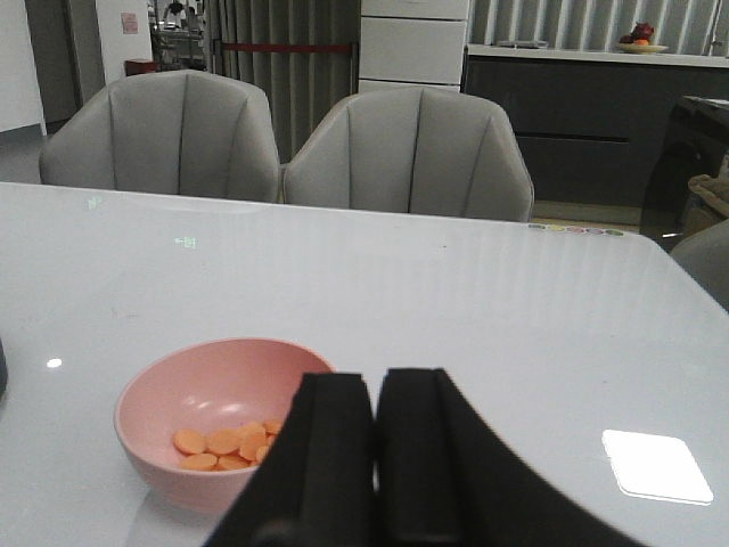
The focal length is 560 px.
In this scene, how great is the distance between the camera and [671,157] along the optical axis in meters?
1.841

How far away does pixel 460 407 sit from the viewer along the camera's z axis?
0.094 metres

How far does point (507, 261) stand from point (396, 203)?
1.531ft

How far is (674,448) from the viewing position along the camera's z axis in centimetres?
40.1

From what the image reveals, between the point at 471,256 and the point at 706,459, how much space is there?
373 millimetres

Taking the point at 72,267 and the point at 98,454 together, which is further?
the point at 72,267

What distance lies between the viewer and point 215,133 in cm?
116.0

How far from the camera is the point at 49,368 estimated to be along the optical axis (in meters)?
0.458

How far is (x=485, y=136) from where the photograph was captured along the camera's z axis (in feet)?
3.498

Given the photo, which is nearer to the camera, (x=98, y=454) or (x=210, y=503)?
(x=210, y=503)

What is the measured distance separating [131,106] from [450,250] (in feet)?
2.599

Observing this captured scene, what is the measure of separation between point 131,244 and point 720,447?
651 mm

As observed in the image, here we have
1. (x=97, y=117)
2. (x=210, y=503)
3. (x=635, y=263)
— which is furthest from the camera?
(x=97, y=117)

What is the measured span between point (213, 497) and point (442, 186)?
895 mm

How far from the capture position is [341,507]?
0.072m

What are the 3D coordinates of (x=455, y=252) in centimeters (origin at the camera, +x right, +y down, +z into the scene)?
(12.3, -1.1, 73.5)

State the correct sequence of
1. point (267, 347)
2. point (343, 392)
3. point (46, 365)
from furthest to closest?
point (46, 365) > point (267, 347) > point (343, 392)

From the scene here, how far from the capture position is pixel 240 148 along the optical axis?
3.678 ft

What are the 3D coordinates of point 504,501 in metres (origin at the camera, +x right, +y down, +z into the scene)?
(0.018, 0.030, 0.070)

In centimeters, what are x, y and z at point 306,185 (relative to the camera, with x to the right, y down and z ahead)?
(-10.6, -14.6, 108.4)

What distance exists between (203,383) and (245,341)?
0.133 ft

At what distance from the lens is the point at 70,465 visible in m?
0.363

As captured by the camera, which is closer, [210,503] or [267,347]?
[210,503]
